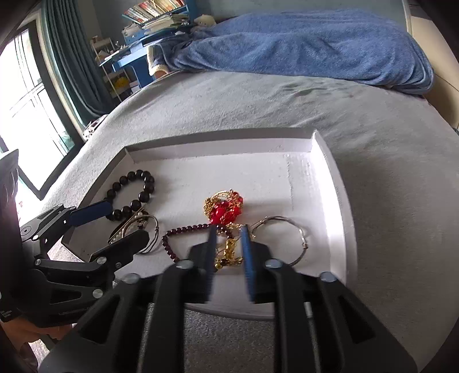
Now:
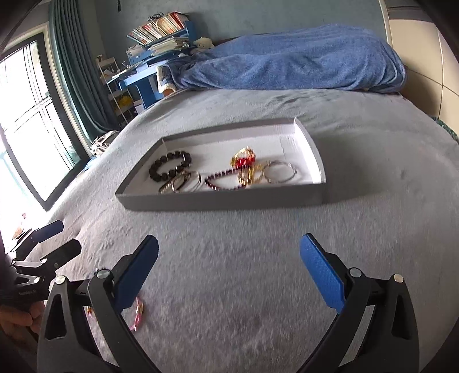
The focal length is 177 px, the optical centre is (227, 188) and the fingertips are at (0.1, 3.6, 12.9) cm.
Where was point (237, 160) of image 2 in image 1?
[213, 208]
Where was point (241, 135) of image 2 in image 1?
[229, 149]
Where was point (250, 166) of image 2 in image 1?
[230, 228]
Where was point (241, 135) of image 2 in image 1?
[230, 149]
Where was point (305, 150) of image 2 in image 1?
[326, 196]
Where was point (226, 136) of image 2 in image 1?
[208, 149]
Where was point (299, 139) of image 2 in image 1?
[318, 167]
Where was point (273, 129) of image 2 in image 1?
[278, 144]
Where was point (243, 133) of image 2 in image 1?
[233, 147]
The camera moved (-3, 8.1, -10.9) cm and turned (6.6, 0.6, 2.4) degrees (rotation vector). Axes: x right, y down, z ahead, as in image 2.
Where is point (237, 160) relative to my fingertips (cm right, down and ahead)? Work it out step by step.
Same point in image 1: (213, 208)
Lens distortion: small
With the camera's turn undone = (213, 208) rotated by (-6.6, -0.6, -2.4) degrees = (212, 230)
Parallax in y = 230 - 160 = 70 px
Pixels from centre = 230 - 188 = 42 px
Depth = (focal length · move down - pixels from centre · move ahead) / parallax = (177 · 8.1 - 42 · (-10.9)) / 70 = (1433.7 - (-457.8)) / 70 = 1891.5 / 70 = 27.0 cm
Right of the camera = (x - centre x) · depth / focal length = (237 - 227) · 27.0 / 177 = 1.5 cm
Down from the camera = (y - centre y) · depth / focal length = (160 - 188) · 27.0 / 177 = -4.3 cm
From the fingertips = (right, down, depth) - fingertips = (1.5, -4.3, 27.0) - (0.1, 3.6, 12.9) = (1.4, -7.9, 14.1) cm
If I closed now, would that point be between the fingertips? no
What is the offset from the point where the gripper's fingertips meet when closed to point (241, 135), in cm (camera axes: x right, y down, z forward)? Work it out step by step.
Same point in image 1: (229, 149)
Lens distortion: small
With the camera's turn undone = (229, 149) rotated by (-6.6, -0.6, -2.4) degrees = (226, 170)
Parallax in y = 170 - 135 = 35 px
Pixels from centre = 170 - 188 = -18 px
Depth = (focal length · move down - pixels from centre · move ahead) / parallax = (177 · 8.1 - (-18) · (-10.9)) / 35 = (1433.7 - 196.2) / 35 = 1237.5 / 35 = 35.4 cm
Right of the camera ≈ 2.9 cm
Down from the camera ≈ -10.8 cm
From the fingertips = (right, down, depth) - fingertips = (2.9, -10.8, 35.4) - (0.1, 3.6, 12.9) = (2.8, -14.4, 22.5) cm
If I closed now, would that point be between the fingertips? no
